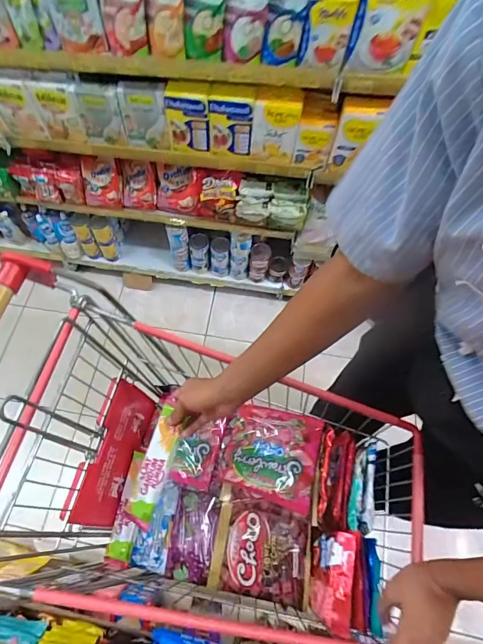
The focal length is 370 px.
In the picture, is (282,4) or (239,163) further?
(239,163)

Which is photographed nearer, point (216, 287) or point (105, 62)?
point (105, 62)

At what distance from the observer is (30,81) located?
937 millimetres

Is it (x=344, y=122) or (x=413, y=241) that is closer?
(x=413, y=241)

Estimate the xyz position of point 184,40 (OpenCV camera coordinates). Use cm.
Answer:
(-12.8, -60.8, 81.2)

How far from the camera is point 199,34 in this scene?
2.585 feet

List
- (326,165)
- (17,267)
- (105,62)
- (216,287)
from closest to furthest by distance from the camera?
(17,267)
(105,62)
(326,165)
(216,287)

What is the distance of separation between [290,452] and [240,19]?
858 mm

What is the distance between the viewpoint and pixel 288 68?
82.8 centimetres

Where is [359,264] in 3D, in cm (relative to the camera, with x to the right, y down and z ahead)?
(11.4, -5.6, 38.7)

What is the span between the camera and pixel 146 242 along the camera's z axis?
58.57 inches

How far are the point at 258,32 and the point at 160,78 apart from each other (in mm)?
263

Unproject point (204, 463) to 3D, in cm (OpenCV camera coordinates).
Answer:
(-7.6, 27.6, 70.7)

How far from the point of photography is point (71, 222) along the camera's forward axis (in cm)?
140.5

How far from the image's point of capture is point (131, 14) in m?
0.785

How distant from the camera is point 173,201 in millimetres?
1237

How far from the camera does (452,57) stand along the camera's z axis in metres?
0.209

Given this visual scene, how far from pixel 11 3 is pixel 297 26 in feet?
2.100

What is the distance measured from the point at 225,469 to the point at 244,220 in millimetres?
822

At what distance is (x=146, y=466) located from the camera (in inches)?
23.26

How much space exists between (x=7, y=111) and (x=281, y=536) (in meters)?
1.307

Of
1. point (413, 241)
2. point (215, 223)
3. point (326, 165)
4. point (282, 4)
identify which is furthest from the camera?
point (215, 223)

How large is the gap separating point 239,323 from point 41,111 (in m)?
0.988
